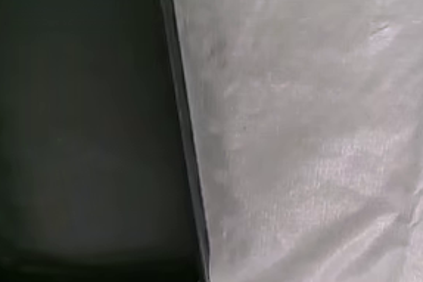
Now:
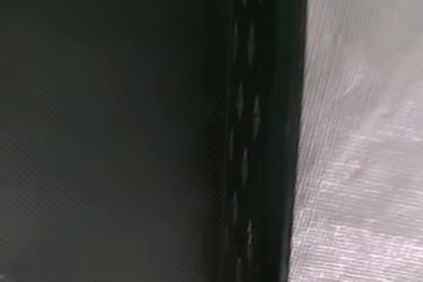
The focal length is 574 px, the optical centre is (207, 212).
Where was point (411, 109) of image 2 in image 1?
out of view
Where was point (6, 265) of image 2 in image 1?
[64, 131]
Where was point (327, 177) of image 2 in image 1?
[236, 50]
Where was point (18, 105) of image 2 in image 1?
[57, 35]
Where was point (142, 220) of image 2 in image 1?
[135, 92]
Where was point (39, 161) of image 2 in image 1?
[73, 65]
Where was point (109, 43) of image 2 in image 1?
out of view
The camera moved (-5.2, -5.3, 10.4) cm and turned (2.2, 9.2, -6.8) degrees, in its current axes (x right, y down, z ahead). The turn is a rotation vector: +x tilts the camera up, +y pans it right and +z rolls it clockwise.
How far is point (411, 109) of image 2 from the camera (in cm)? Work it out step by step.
Same point in image 1: out of view, so can't triangulate
Estimated depth: about 14.7 cm
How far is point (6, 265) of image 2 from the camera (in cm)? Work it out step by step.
Same point in image 1: (64, 131)
Lens distortion: small
With the camera's turn undone = (64, 131) rotated by (-2.2, -9.2, 6.8) degrees = (-27, 127)
Parallax in y = 127 - 265 = -138 px
Pixels from centre = 127 - 212 = -85 px
Depth = (focal length * move down - pixels from centre * move ahead) / parallax = (574 * (-5.3) - (-85) * 10.4) / (-138) = (-3042.2 - (-884)) / (-138) = -2158.2 / (-138) = 15.6 cm
